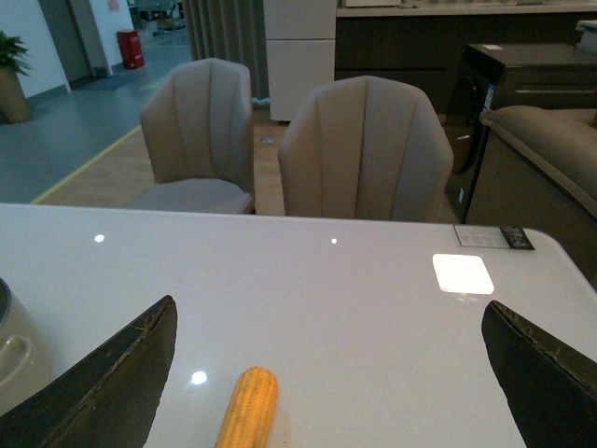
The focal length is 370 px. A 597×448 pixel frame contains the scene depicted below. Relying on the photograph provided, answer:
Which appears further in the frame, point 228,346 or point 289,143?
point 289,143

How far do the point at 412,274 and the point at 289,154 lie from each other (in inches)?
19.22

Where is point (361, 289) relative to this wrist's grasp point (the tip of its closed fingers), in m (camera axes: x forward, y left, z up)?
(0.523, -0.097, -0.081)

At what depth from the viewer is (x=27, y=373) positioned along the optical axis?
38.3 centimetres

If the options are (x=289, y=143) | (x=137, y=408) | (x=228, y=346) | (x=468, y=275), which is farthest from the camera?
(x=289, y=143)

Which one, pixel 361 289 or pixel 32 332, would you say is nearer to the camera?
pixel 32 332

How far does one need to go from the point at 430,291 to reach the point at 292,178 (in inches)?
20.46

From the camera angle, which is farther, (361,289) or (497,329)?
(361,289)

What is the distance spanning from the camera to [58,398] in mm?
64

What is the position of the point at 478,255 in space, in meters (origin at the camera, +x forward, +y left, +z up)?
(0.698, -0.340, -0.051)

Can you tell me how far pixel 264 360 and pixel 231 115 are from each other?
1.046 meters

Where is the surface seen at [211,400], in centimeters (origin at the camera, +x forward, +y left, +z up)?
(44.2, 10.5, -20.7)

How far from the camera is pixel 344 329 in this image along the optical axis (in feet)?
1.801

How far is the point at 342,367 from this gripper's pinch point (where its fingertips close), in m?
0.426

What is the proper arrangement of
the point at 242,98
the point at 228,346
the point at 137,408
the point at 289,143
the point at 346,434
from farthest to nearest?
the point at 242,98 > the point at 289,143 > the point at 228,346 > the point at 346,434 > the point at 137,408

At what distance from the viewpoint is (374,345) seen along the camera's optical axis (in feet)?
1.717

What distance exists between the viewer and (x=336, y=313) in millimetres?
579

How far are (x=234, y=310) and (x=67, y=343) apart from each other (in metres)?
0.239

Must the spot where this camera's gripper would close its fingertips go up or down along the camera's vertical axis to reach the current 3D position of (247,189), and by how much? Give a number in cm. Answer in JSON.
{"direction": "up", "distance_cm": 18.0}

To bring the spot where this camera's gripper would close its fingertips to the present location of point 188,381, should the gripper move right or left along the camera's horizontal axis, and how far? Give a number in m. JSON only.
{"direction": "left", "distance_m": 0.147}

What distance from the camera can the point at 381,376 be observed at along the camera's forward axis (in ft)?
1.573

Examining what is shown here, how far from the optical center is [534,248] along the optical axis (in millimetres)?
714

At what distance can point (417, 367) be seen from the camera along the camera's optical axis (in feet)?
1.616

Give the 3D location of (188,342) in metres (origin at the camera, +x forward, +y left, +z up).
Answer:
(0.526, 0.156, -0.162)

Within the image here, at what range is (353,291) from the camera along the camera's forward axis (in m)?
0.621

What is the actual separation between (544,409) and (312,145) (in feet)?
3.186

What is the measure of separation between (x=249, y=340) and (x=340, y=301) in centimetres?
15.9
